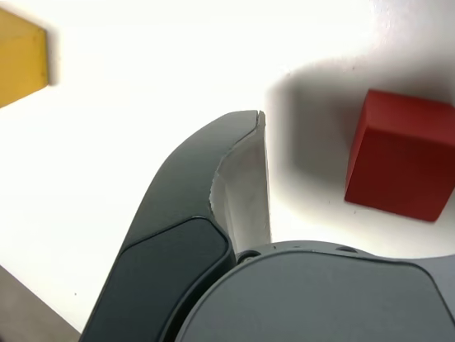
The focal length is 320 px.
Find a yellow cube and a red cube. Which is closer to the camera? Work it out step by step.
Yellow cube: at (21, 57), depth ~ 18.7 cm
Red cube: at (408, 153), depth ~ 12.4 cm
Depths: 12.4 < 18.7
Closer: red cube
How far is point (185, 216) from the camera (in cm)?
7.5
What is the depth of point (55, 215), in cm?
30.2
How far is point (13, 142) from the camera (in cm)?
26.1
